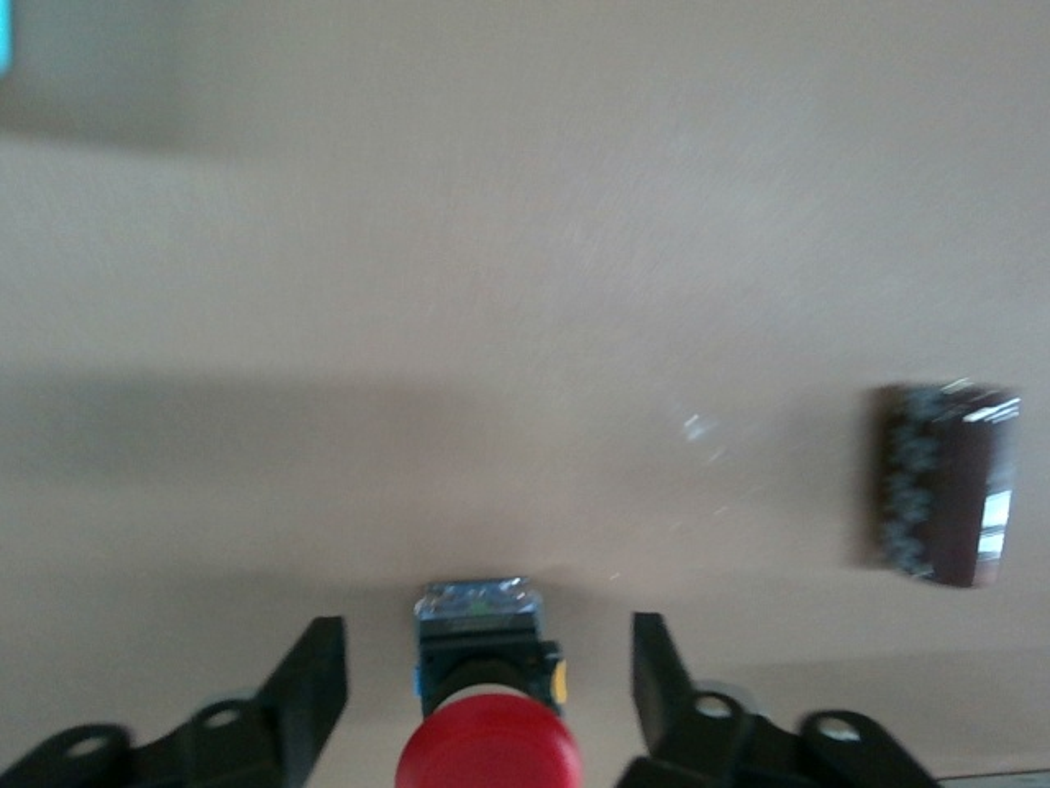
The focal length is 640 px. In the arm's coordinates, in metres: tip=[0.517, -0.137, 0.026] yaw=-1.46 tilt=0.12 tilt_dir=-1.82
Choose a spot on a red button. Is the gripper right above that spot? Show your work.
Red button: pixel (489, 746)
Going straight down, the gripper lands at: (490, 641)
Offset right in the image: about -0.002 m
Offset up in the image: about -0.001 m
Image right, in the arm's axes = (cos(yaw), sin(yaw)) = (cos(-1.46), sin(-1.46)) = (0.111, -0.994)
Image up, in the arm's axes = (-sin(yaw), cos(yaw)) = (0.994, 0.111)
Move = offset right * image right + offset up * image up = -0.002 * (0.111, -0.994) + (-0.001) * (0.994, 0.111) = (-0.001, 0.002) m
Goal = tip + move = (0.517, -0.137) + (-0.001, 0.002) = (0.516, -0.135) m
Distance to move = sqrt((-0.001)^2 + 0.002^2) = 0.002 m
Lined up (within 0.02 m)? 0.002 < 0.02, so yes
